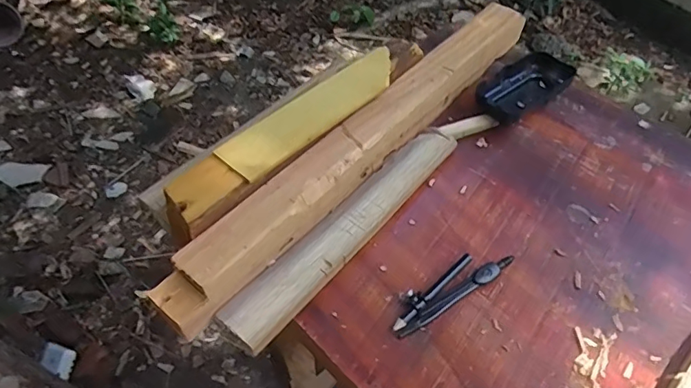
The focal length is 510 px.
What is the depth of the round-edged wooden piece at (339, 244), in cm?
39.3
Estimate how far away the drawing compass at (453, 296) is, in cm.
37.0
